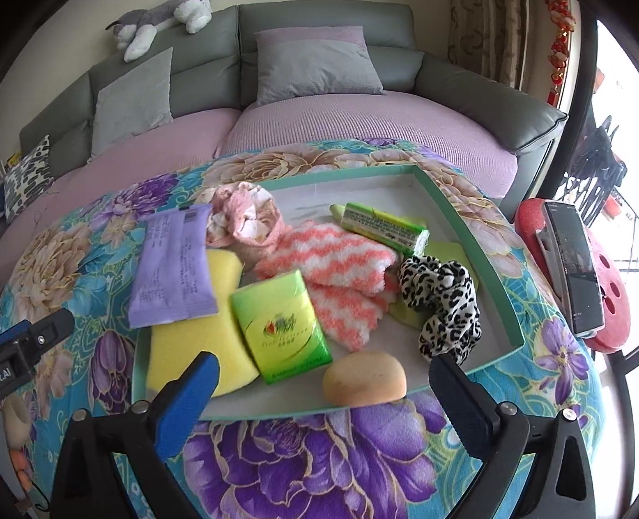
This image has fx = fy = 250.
- please estimate depth for the beige sponge at [365, 382]
(in mm) Leave out the unit.
= 122
- What is the depth value of the green tissue pack at [280, 325]? (in mm) Leave out the unit.
= 150
- Distance, the beige sponge at [365, 382] to the purple packet at [173, 262]? (in mm) Leave out the unit.
= 137
- What's the range from the camera to the surface at [282, 382]? (in mm) Leave out the unit.
= 160
- Say which is nearer to the lens: the tray at [474, 245] or the pink-and-white fuzzy sock at [338, 277].
= pink-and-white fuzzy sock
- The purple packet at [173, 262] or the crumpled pink cloth at [246, 214]: which one is nearer the camera?
= purple packet
- camera to the leopard scrunchie at [445, 301] distance pls
(in mm) Leave out the unit.
= 140
